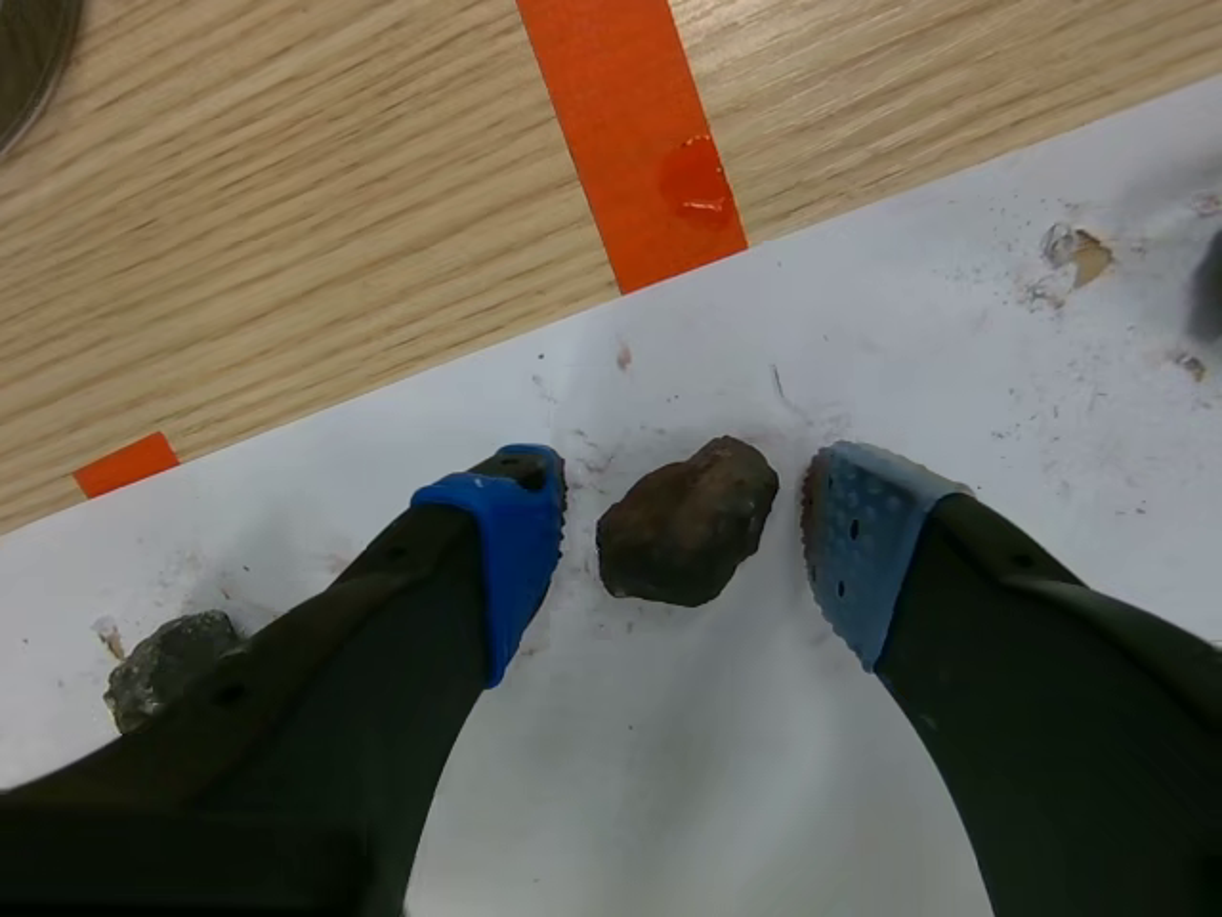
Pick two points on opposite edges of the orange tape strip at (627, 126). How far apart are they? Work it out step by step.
Real size ≈ 2.0 cm
Edges: (570, 147), (700, 101)
Apparent size = √((700 - 570)² + (147 - 101)²) = 138 px
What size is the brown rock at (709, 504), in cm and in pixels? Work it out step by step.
Real size ≈ 3.0 cm
Edges: (618, 597), (761, 453)
Apparent size = √((761 - 618)² + (597 - 453)²) = 203 px
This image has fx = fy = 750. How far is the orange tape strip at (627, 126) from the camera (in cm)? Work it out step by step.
Depth = focal length · real size / apparent size = 750 · 2.0 / 138 = 10.9 cm
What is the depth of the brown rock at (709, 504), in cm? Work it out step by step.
Depth = focal length · real size / apparent size = 750 · 3.0 / 203 = 11.1 cm
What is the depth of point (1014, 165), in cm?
10.5
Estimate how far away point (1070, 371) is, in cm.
11.1
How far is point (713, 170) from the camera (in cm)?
11.0
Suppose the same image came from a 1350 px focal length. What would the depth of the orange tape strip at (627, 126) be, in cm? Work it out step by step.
Depth = focal length · real size / apparent size = 1350 · 2.0 / 138 = 19.6 cm
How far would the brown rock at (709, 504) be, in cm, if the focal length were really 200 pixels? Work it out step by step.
Depth = focal length · real size / apparent size = 200 · 3.0 / 203 = 3.0 cm
